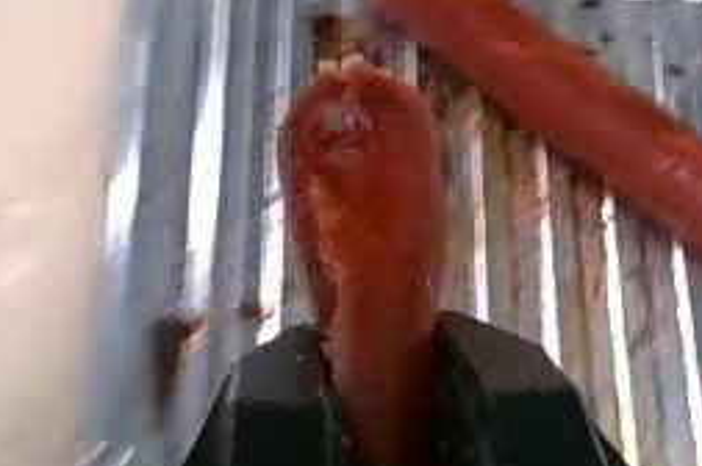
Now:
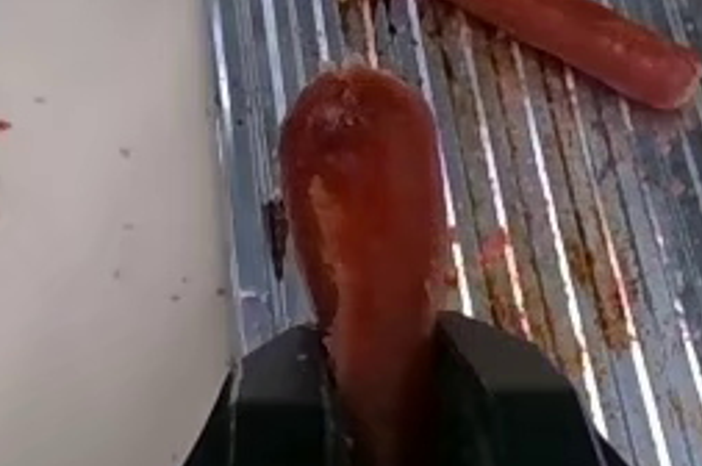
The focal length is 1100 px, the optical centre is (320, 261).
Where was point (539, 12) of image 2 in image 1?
[581, 107]
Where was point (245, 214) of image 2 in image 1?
[126, 333]
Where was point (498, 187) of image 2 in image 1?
hidden
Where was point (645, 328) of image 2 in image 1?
out of view
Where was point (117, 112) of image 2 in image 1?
out of view
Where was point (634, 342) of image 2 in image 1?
out of view
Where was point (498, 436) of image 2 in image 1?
on the gripper
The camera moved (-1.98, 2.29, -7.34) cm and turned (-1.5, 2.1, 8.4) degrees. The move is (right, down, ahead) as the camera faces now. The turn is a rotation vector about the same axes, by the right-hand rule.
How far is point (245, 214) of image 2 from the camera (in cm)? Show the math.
In image 1: (126, 333)
Lens distortion: small
Corrected for the turn = (126, 333) rotated by (1.5, -2.1, -8.4) degrees = (95, 335)
Disparity in x = 95 − 245 = -150 px
Pixels from centre = 95 − 320 = -225 px
Depth = (focal length × move right − pixels from centre × move ahead) / disparity = (1100 × (-1.98) − (-225) × (-7.34)) / (-150) = (-2178 − 1651.5) / (-150) = -3829.5 / (-150) = 25.5 cm
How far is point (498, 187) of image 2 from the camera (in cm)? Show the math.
In image 1: hidden, so can't triangulate
Depth ≈ 26.0 cm
